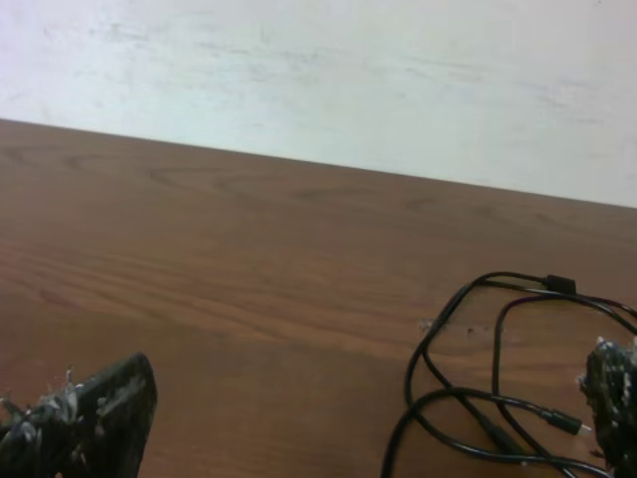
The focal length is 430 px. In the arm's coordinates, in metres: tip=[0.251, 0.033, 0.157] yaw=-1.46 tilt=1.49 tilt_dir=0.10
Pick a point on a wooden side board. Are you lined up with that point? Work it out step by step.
Wooden side board: at (266, 269)
Going straight down, the gripper lands: below the image
Offset right in the image ≈ -0.073 m
Offset up in the image ≈ 0.264 m
Image right, in the arm's axes = (cos(yaw), sin(yaw)) = (cos(-1.46), sin(-1.46)) = (0.111, -0.994)
Image up, in the arm's axes = (-sin(yaw), cos(yaw)) = (0.994, 0.111)
Move = offset right × image right + offset up × image up = -0.073 × (0.111, -0.994) + 0.264 × (0.994, 0.111) = (0.254, 0.102) m
Target = tip + move = (0.251, 0.033) + (0.254, 0.102) = (0.505, 0.135) m
Distance to move = √(0.254² + 0.102²) = 0.274 m
Lined up (within 0.02 m)? 0.274 ≥ 0.02, so no
